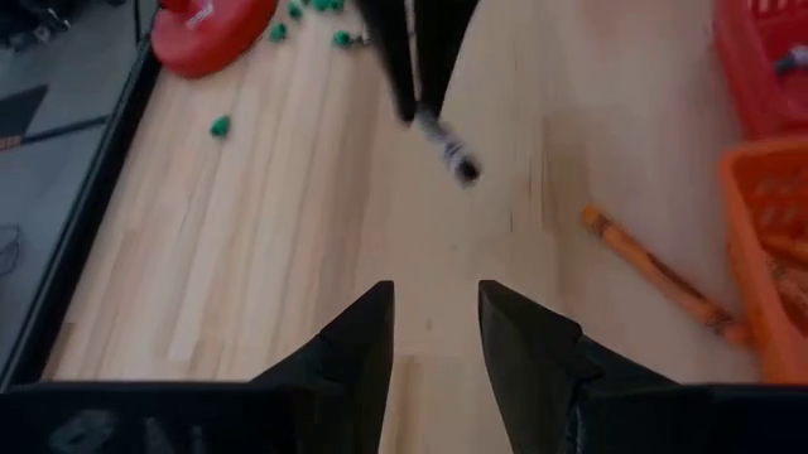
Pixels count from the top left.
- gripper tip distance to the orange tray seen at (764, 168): 12.5 cm.
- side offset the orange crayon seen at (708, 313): Right 11.5 cm.
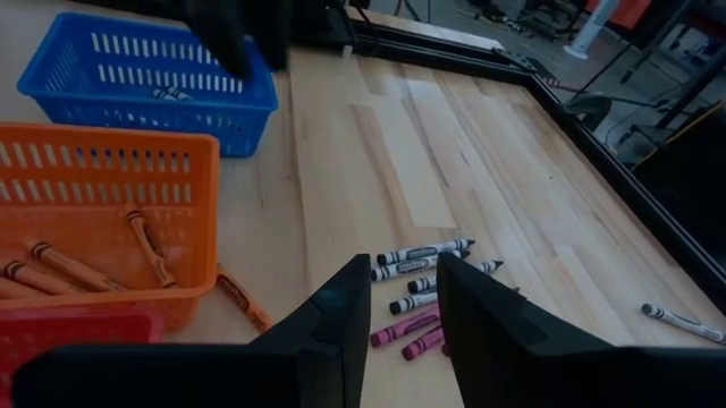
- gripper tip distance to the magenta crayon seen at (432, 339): 14.8 cm.
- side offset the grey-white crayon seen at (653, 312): Right 23.5 cm.
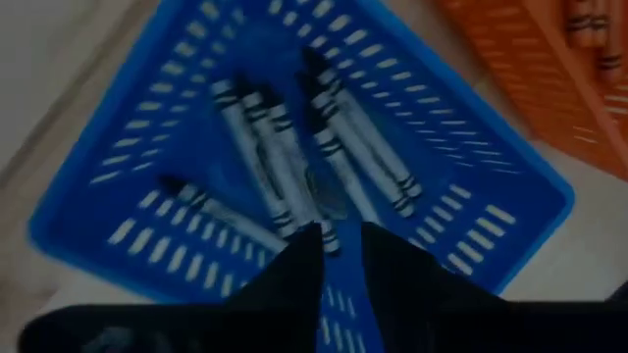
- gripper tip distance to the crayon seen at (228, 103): 7.7 cm.
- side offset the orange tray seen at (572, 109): Right 9.2 cm.
